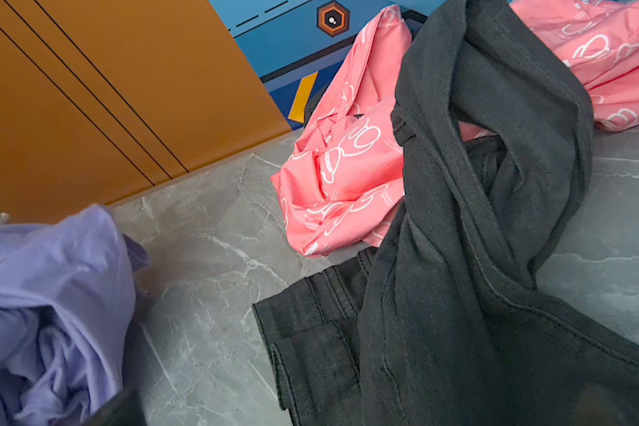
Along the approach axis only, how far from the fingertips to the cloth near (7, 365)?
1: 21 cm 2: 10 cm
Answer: 1
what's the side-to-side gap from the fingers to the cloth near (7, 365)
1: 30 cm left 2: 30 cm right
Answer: 1
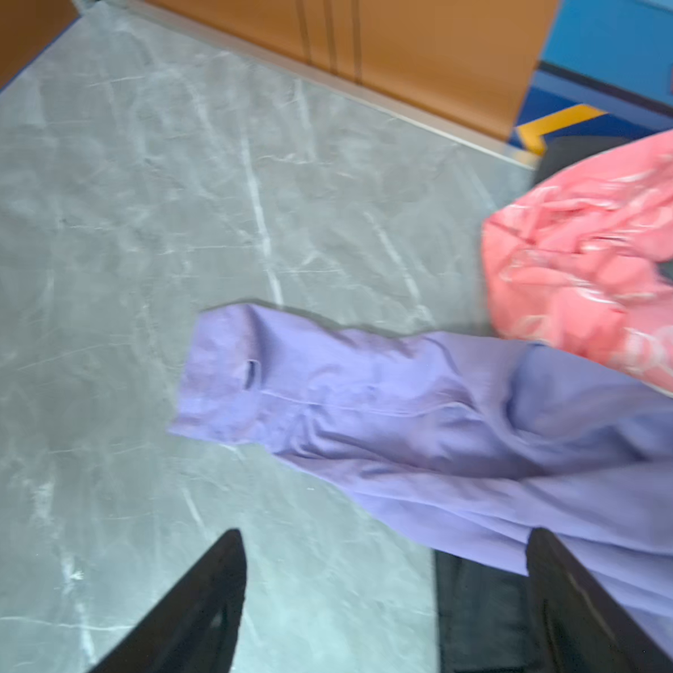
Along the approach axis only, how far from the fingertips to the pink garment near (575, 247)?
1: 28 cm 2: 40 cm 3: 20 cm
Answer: 1
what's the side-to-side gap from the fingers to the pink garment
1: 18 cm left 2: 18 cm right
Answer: 2
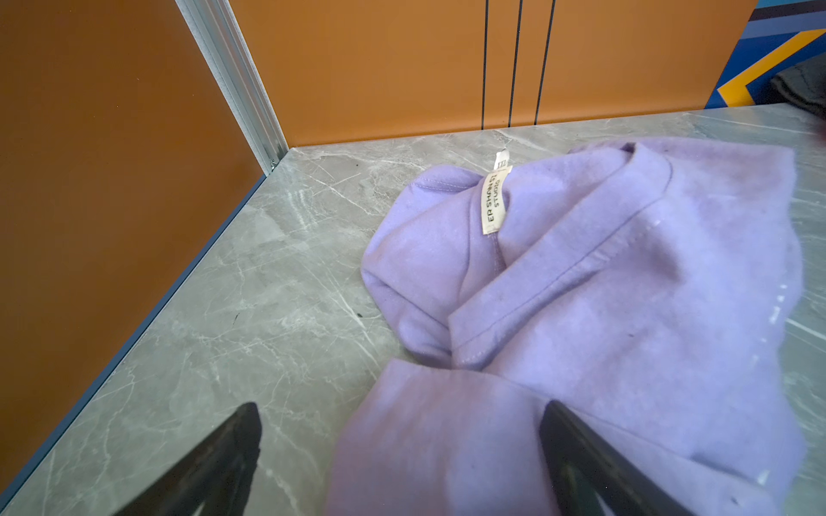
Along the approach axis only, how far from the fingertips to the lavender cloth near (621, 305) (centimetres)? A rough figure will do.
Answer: 2 cm
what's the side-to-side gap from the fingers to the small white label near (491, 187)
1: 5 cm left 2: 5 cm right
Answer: 2
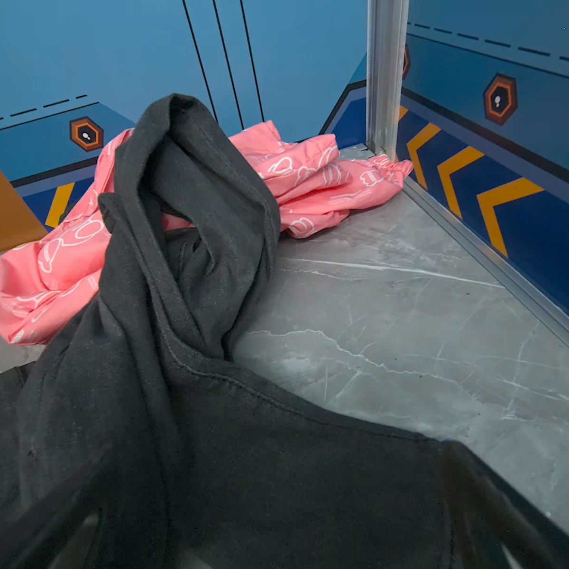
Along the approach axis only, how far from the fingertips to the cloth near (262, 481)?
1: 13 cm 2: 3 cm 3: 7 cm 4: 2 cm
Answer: 3
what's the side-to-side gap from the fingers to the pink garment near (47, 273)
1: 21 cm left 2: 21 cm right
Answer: 1
